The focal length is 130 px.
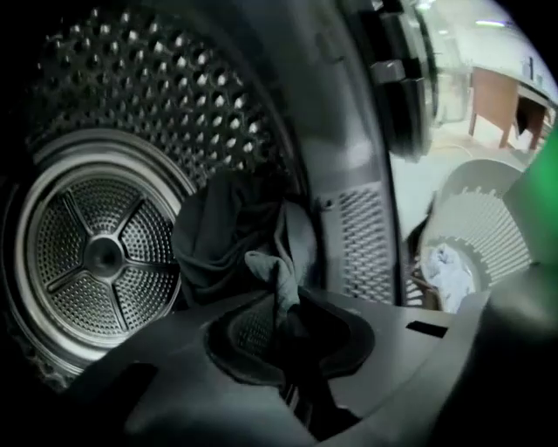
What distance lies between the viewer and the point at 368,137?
89 mm

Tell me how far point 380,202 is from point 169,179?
1.387 ft

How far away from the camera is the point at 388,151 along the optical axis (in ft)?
0.291

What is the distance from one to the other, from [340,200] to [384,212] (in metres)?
0.040

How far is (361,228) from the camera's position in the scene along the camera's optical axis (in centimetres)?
10.2

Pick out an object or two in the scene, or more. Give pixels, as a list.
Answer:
- dark garment (232,236)

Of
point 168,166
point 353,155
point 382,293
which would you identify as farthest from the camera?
point 168,166

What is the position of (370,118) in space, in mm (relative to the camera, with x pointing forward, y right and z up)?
(80, 72, 87)

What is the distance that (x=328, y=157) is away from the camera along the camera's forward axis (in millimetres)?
113

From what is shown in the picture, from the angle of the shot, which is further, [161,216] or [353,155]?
[161,216]

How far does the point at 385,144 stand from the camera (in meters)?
0.088

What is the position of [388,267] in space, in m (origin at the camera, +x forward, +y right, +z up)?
(0.086, 0.085, -0.036)

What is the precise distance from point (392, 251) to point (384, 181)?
0.061m

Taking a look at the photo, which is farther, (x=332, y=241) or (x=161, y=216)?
(x=161, y=216)

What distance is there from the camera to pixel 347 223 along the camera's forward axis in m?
0.108

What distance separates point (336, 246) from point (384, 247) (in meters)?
0.040

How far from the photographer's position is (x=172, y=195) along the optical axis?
280 millimetres

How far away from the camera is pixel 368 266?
9.2 cm
